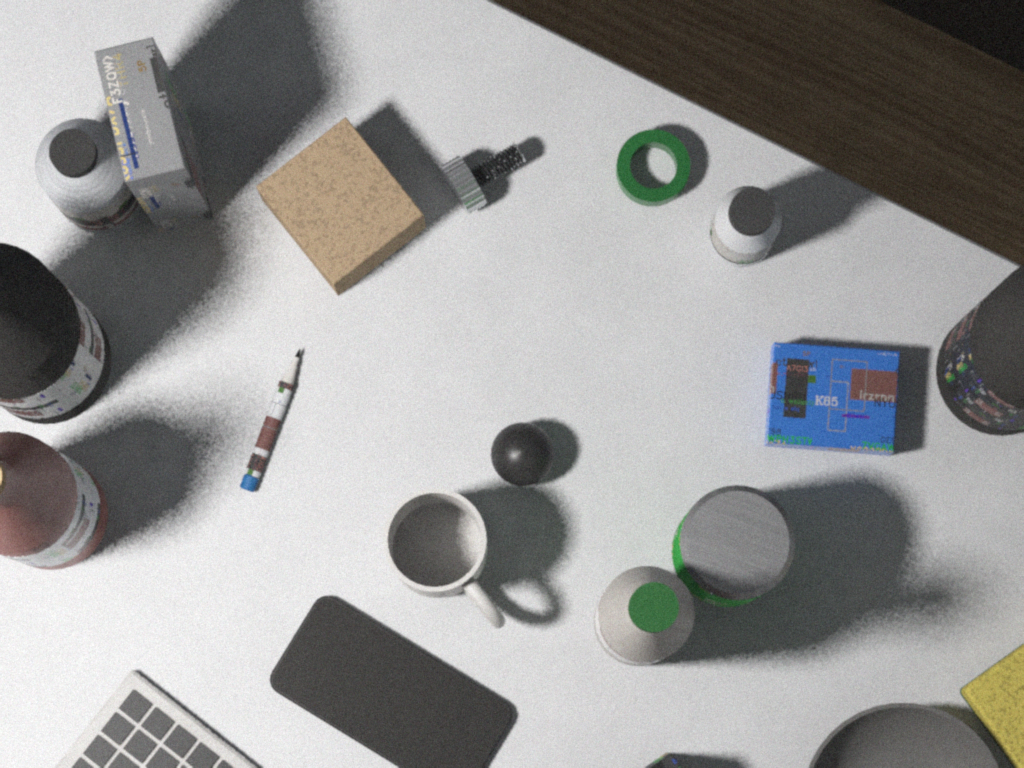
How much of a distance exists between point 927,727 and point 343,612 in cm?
39.8

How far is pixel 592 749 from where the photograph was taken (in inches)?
81.74

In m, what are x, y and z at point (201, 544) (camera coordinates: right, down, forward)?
(-0.210, 0.109, 2.092)

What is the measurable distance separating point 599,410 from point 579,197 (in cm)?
14.7

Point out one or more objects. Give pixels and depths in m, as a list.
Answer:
- phone (387,692): 2.072 m
- bolt (478,175): 2.097 m

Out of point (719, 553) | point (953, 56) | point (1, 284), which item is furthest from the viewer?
point (953, 56)

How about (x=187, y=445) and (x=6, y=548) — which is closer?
(x=6, y=548)

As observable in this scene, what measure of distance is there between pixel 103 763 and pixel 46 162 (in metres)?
0.401

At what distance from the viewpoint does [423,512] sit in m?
2.090

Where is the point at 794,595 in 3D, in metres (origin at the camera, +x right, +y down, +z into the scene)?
(0.191, 0.143, 2.088)

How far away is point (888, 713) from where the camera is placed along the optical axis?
205.4cm

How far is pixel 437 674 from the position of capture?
2074 millimetres

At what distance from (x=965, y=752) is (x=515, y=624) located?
0.312 metres

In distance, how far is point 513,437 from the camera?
6.760 feet

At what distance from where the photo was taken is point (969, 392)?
2006mm

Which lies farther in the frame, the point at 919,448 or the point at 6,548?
the point at 919,448

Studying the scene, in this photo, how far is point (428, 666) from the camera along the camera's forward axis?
2.074 meters

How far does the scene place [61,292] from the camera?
1.885 metres
